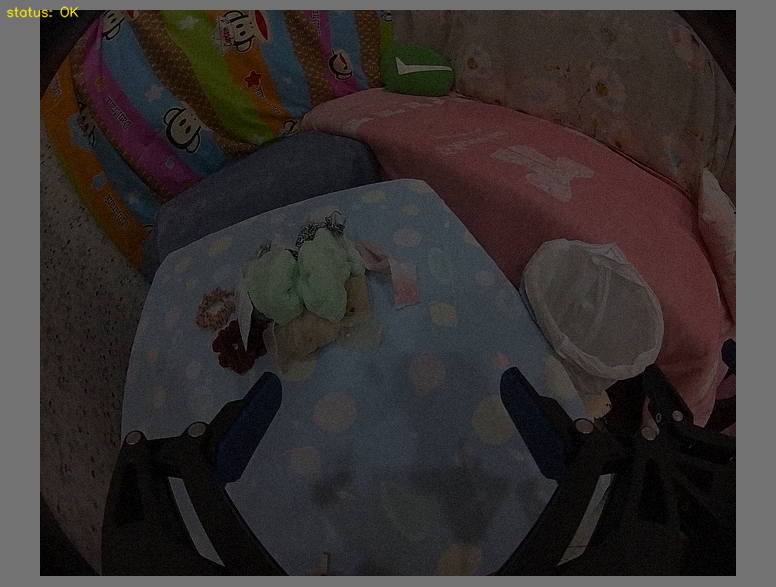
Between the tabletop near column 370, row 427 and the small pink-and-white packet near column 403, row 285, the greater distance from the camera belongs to the small pink-and-white packet.
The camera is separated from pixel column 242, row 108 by 65.8 centimeters.
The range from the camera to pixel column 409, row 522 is 18.4 centimeters.
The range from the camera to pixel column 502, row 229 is 52.0 centimeters.
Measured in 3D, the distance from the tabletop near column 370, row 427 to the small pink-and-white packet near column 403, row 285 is 17.2 centimeters.
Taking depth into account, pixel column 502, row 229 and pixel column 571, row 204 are 16.2 centimeters apart.
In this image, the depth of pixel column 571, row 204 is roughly 40.8 centimeters.
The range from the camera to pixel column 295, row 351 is 28.5 centimeters.
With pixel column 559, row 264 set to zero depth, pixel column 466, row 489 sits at -18.5 centimeters.
